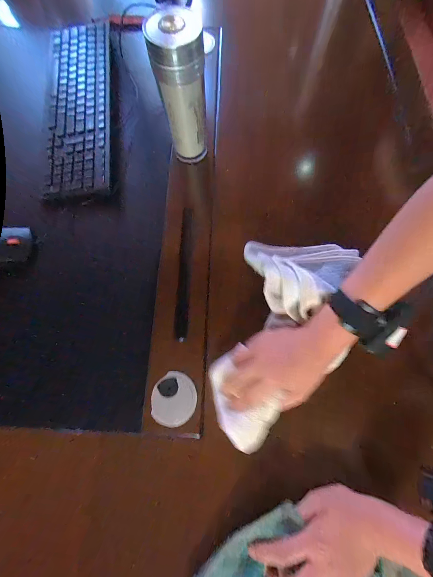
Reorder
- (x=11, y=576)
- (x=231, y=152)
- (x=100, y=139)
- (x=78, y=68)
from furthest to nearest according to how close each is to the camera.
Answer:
(x=231, y=152), (x=78, y=68), (x=100, y=139), (x=11, y=576)

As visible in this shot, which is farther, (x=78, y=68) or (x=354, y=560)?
(x=78, y=68)

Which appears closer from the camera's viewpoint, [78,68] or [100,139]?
[100,139]

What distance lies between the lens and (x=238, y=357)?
1.095ft

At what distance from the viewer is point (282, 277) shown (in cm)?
33.3

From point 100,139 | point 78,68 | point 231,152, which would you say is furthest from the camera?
point 231,152

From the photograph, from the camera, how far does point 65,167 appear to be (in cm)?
44.9

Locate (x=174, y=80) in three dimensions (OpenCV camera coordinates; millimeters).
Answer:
(-53, -264, 329)

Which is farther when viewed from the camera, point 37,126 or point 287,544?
point 37,126

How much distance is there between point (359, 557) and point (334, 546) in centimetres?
3.3

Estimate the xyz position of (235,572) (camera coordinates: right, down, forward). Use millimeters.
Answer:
(21, 321, 293)

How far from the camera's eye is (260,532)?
28.9cm

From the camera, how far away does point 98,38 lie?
20.72 inches

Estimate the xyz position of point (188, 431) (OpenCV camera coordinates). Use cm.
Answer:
(-3.8, 19.4, 35.1)

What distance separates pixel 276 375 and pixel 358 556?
20.8cm

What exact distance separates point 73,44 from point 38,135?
228 mm

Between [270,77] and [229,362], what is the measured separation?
0.695 metres

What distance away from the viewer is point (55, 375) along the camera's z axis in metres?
0.373

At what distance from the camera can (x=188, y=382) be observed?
0.364 m

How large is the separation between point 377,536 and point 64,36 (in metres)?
0.961

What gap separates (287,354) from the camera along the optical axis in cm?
30.8

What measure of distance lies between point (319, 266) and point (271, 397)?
0.192 metres

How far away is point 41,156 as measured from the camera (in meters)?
0.453
